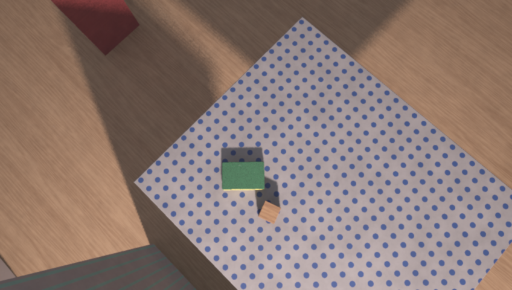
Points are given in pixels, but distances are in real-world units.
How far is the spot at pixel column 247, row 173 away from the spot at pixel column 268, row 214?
11.5 centimeters
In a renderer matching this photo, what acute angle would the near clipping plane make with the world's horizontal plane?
12 degrees
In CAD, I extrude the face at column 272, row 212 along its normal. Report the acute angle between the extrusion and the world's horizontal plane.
90 degrees
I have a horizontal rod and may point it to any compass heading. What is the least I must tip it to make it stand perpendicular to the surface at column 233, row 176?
90 degrees
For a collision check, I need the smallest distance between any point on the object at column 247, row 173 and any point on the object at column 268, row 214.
3.0 centimeters
